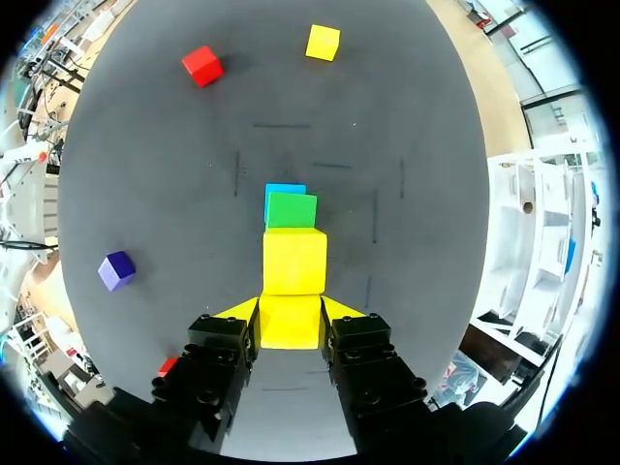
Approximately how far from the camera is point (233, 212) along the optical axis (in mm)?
174

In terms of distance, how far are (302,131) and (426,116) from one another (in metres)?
0.150

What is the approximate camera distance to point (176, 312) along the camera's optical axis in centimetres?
17.8

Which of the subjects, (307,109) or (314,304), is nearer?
(314,304)

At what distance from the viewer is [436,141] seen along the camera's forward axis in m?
0.180

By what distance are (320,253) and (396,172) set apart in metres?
0.143

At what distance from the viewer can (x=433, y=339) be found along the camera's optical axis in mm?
203

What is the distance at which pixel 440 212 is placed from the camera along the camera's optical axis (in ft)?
0.611

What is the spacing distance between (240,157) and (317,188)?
0.242ft

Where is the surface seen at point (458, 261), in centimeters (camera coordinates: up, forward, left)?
(-4.3, 19.4, -19.9)

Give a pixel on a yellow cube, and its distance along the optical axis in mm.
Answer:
[290, 326], 92 mm

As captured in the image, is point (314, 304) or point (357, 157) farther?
point (357, 157)

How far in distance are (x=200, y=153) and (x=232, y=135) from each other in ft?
0.116

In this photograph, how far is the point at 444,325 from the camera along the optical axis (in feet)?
0.662

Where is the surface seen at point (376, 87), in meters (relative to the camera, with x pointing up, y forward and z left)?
(0.150, 0.172, -0.085)

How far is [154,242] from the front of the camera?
17.1 cm

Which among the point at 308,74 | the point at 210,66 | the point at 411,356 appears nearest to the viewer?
the point at 210,66

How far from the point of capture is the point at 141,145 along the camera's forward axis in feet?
0.528
